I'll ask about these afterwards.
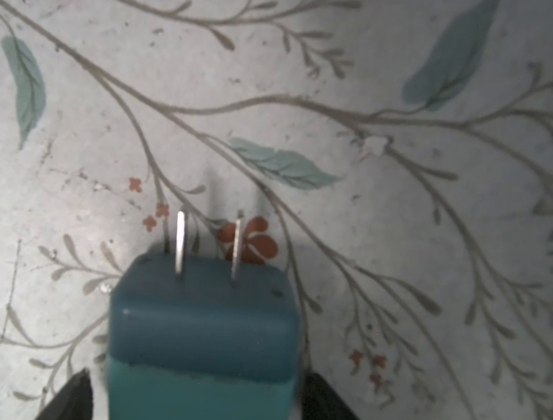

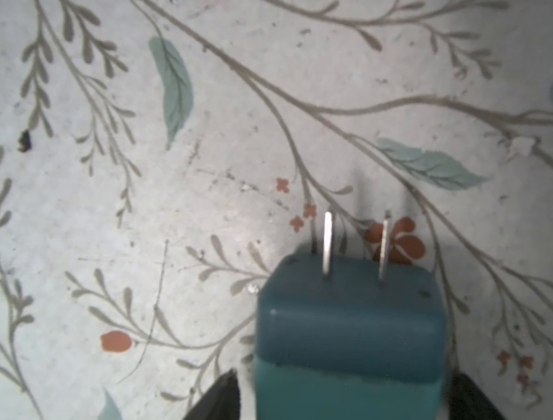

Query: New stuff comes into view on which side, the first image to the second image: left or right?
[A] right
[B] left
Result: B
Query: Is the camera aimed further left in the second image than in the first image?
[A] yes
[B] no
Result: A
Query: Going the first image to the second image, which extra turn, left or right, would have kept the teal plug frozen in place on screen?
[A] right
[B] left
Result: A
